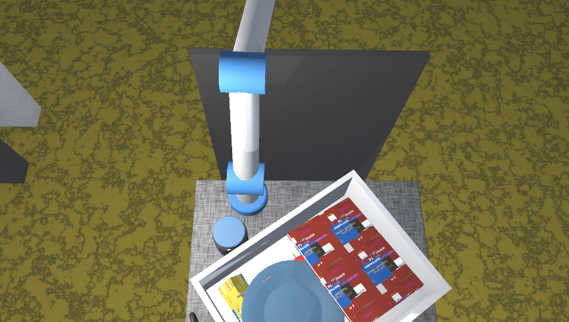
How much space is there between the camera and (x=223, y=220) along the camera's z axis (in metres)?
0.933

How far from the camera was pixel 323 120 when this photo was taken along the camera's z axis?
131.0 cm

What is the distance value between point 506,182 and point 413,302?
50.30 inches

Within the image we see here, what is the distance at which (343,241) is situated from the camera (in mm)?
929

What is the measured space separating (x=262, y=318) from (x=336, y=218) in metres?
0.253

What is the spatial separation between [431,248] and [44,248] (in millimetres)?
1571

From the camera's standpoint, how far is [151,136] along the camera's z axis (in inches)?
80.55

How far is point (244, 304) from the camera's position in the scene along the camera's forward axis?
0.875 meters

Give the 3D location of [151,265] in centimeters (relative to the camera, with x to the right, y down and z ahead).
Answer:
(-53.1, 41.9, 181.2)

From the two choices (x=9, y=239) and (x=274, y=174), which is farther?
(x=9, y=239)

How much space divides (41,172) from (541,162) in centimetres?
221.0

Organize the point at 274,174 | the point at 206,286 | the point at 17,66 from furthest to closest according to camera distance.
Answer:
1. the point at 17,66
2. the point at 274,174
3. the point at 206,286

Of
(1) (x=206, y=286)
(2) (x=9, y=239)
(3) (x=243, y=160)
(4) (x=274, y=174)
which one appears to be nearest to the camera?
(3) (x=243, y=160)

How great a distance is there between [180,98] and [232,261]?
138.0 cm

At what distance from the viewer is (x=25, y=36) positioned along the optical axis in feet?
7.373

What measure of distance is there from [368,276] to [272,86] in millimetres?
527

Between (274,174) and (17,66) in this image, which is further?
(17,66)

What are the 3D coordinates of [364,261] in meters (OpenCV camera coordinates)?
(0.158, 0.199, 0.903)

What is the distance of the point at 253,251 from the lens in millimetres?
948

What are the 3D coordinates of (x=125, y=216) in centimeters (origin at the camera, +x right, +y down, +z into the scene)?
(-66.1, 23.0, 189.1)

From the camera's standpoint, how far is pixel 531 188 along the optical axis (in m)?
2.003

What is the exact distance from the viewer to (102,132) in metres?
2.046
